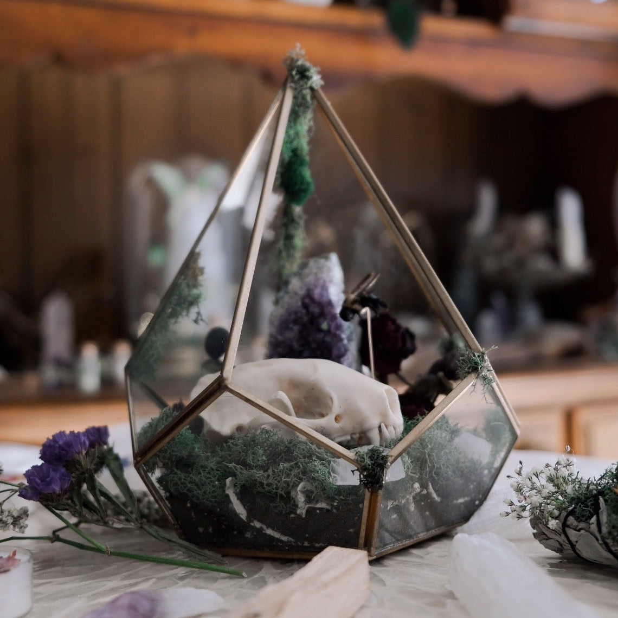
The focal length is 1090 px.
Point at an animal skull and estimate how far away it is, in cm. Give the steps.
Location: (307, 401)
Edges: (192, 392), (400, 409)
Size in the image = sqrt((400 - 192)**2 + (409 - 392)**2) = 209 px
True size ~ 9.7 cm
Depth = focal length * true size / size in the image = 1090 * 9.7 / 209 = 50.6 cm
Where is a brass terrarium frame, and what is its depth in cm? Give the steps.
Location: (238, 319)
Edges: (297, 557), (323, 93)
Size in the image = sqrt((323 - 297)**2 + (557 - 93)**2) = 465 px
True size ~ 22.7 cm
Depth = focal length * true size / size in the image = 1090 * 22.7 / 465 = 53.2 cm
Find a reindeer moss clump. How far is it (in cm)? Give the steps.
Location: (295, 162)
Edges: (282, 281), (303, 51)
Size in the image = sqrt((303 - 282)**2 + (281 - 51)**2) = 231 px
True size ~ 12.5 cm
Depth = focal length * true size / size in the image = 1090 * 12.5 / 231 = 59.0 cm
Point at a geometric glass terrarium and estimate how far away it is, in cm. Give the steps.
Location: (311, 362)
Edges: (289, 62), (334, 544)
Size in the image = sqrt((334 - 289)**2 + (544 - 62)**2) = 484 px
True size ~ 23.9 cm
Depth = focal length * true size / size in the image = 1090 * 23.9 / 484 = 53.8 cm
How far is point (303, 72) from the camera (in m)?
0.571
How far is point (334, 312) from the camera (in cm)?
55.6
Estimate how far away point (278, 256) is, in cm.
60.4
